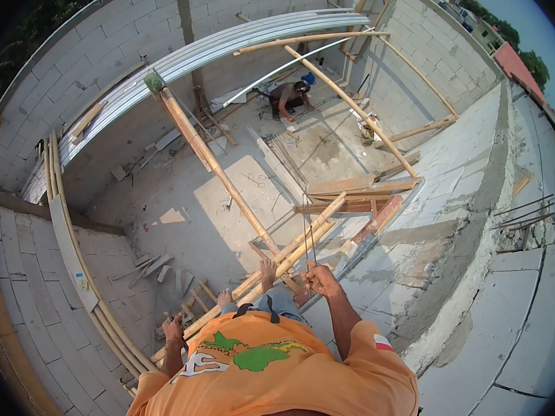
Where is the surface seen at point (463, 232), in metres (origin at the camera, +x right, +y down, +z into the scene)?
(0.627, 0.084, 0.509)

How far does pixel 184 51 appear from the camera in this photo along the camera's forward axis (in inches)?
69.50

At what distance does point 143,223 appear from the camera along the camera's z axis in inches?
115.34

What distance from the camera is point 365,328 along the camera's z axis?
1.141 feet

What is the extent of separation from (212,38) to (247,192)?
7.708ft

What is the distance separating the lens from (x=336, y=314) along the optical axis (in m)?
0.473

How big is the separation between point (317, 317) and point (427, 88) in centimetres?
378.2

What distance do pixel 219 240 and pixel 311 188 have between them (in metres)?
1.634

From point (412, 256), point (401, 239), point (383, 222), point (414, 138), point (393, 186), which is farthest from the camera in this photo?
point (414, 138)

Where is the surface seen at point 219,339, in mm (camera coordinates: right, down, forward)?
(-112, 247, 335)

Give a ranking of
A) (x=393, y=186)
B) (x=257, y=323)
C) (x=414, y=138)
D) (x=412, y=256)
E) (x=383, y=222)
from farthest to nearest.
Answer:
(x=414, y=138) → (x=393, y=186) → (x=383, y=222) → (x=412, y=256) → (x=257, y=323)

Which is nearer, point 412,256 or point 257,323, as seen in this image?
point 257,323

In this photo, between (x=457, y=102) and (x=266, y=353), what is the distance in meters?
4.057

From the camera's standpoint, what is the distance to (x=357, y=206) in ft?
5.249

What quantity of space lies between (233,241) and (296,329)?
264.2 cm

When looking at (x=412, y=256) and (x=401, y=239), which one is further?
(x=401, y=239)

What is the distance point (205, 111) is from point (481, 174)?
3.756 metres

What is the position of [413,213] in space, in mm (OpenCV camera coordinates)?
(786, 32, 1053)

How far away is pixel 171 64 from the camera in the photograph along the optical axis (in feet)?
5.308

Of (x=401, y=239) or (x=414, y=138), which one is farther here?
(x=414, y=138)

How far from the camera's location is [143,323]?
6.002 feet

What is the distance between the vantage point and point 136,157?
3079mm

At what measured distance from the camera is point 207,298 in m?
2.812
